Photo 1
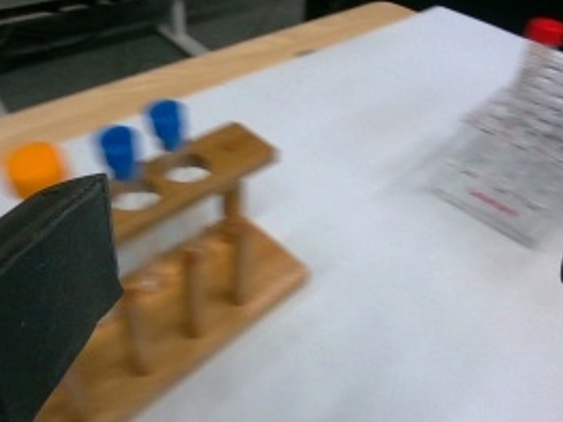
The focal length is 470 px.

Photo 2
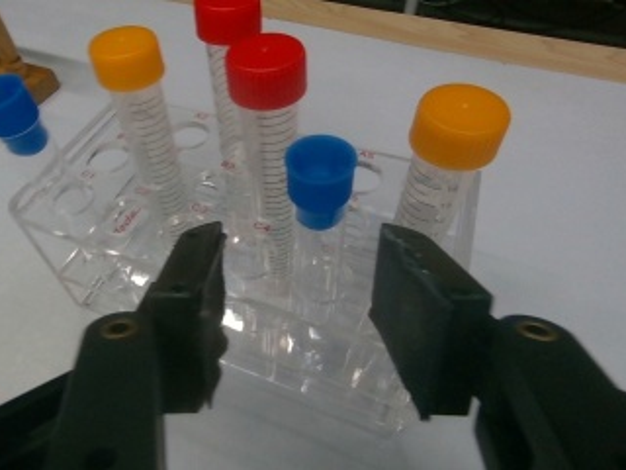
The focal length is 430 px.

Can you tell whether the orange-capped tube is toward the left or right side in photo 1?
left
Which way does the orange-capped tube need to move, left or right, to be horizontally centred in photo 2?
left
